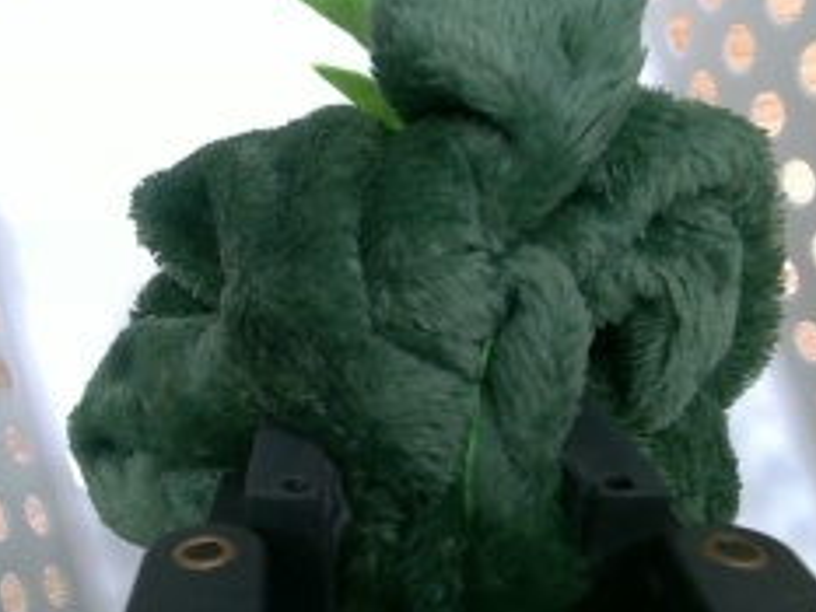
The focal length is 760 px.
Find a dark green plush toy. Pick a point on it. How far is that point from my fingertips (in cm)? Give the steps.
Where the fingertips would meet: pixel (408, 438), depth ≈ 11.4 cm
Dark green plush toy: pixel (474, 264), depth ≈ 7.5 cm
Ahead = object depth - fingertip depth = 7.5 - 11.4 = -3.9 cm
Right of the fingertips ≈ 0.3 cm
Down from the fingertips ≈ -2.0 cm
Total distance = √(ahead² + right² + down²) = √((-3.9)² + 0.3² + (-2.0)²) = 4.4 cm
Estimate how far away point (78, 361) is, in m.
0.166
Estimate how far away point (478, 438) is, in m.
0.077
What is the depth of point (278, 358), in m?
0.080
